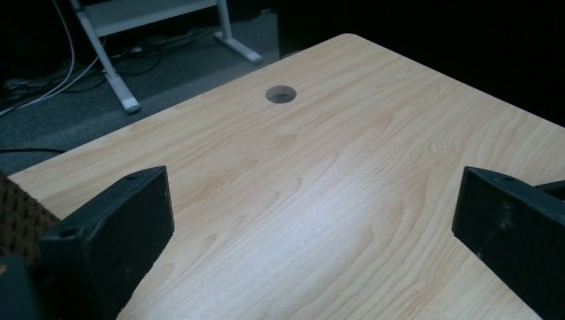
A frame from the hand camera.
I want the one farther from the camera, the spot at (292,190) or the spot at (463,110). Reply in plain English.
Looks like the spot at (463,110).

What is the distance between the camera and the spot at (1,226)? Reply in plain English.
The camera is 196 mm from the spot at (1,226).

Depth check: is the spot at (348,270) in front of the spot at (47,75) from the camera's point of view? Return a boolean.
True

Tell me how far into the scene the spot at (107,59) sits, measured from the camera. Reply in plain English.
I'd estimate 1501 mm.

What's the z-distance of the spot at (71,43) from the camera? Reply in plain English.
Depth: 1525 mm.

The spot at (47,75) to the spot at (1,226), how far? Reply in plain English.
Straight line: 1877 mm.

Give me the direct distance from the spot at (107,59) to the spot at (348,270). Reply in plain English.
Roughly 1694 mm in a straight line.

